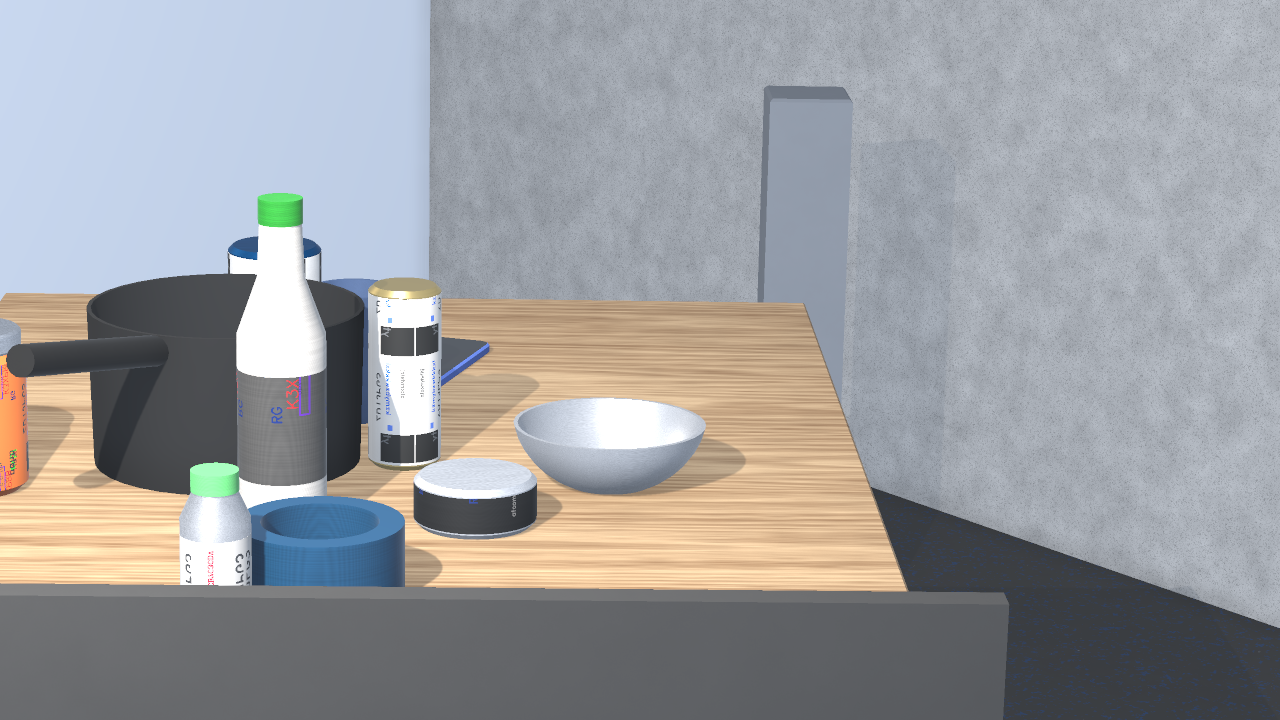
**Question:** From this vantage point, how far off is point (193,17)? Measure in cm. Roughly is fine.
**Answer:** 588 cm.

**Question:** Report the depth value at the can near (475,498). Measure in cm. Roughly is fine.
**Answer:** 211 cm.

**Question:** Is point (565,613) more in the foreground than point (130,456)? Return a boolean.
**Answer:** True

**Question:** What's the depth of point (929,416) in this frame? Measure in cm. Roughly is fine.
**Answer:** 529 cm.

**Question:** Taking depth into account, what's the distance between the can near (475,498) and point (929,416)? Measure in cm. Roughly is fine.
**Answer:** 323 cm.

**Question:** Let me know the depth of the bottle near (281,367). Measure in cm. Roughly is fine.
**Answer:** 207 cm.

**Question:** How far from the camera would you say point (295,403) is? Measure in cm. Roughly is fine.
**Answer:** 208 cm.

